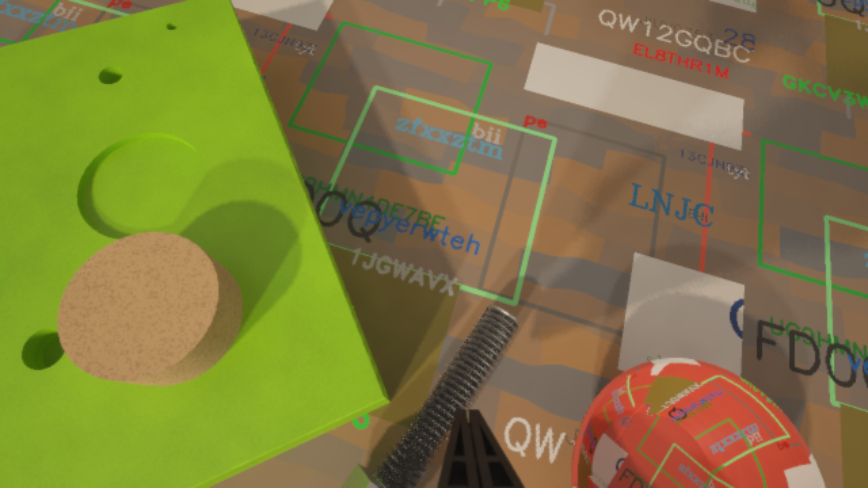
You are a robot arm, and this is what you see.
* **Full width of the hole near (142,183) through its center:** 0.044 m
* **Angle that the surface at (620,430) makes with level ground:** 1°
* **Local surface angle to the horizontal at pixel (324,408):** 0°
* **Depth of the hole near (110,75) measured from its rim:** 0.006 m
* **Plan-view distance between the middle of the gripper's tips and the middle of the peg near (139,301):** 0.101 m
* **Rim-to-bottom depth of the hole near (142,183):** 0.003 m
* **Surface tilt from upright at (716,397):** 28°
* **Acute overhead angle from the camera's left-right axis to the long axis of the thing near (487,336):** 55°
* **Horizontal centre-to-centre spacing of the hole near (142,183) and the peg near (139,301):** 0.054 m
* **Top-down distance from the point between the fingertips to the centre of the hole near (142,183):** 0.144 m
